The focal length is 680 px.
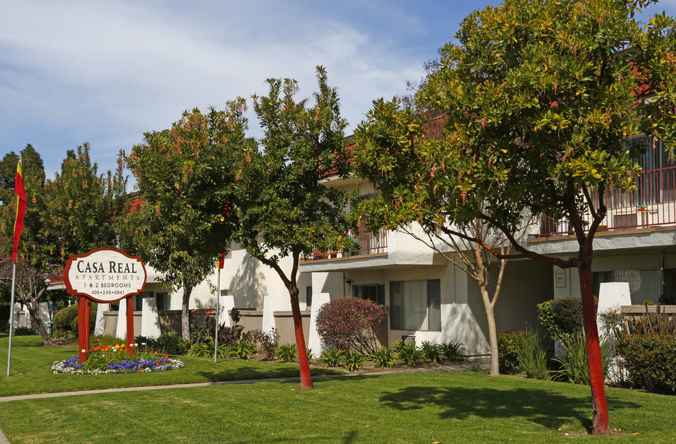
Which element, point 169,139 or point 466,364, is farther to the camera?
point 466,364

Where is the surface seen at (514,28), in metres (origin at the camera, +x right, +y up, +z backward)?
(2.11, 2.31, -8.14)

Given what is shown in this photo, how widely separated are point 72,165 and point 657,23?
19690 millimetres

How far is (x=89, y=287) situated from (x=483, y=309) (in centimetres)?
1125

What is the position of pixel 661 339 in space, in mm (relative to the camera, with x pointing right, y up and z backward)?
(5964, -2174, -12645)

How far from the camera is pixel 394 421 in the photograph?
980 centimetres

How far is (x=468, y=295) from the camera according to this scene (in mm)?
19927

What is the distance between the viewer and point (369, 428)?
30.6ft

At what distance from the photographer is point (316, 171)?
13168mm

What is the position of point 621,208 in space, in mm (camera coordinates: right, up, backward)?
(6239, 291, -15003)

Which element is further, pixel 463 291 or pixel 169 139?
pixel 463 291

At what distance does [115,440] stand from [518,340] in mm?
10286

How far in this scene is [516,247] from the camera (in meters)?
8.76

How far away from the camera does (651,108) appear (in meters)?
7.86

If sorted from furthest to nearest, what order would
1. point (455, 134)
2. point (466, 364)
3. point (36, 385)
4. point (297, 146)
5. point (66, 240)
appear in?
point (66, 240) > point (466, 364) > point (36, 385) > point (297, 146) > point (455, 134)

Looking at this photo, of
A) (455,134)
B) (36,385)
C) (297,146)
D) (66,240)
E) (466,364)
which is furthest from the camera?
(66,240)

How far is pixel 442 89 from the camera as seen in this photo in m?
9.12

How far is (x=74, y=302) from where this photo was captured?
46886 mm

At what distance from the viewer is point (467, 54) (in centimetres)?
866

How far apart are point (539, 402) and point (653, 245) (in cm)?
506

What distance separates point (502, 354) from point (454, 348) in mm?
2927

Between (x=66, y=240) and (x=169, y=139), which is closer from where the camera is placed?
(x=169, y=139)

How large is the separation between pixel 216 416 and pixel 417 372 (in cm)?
756
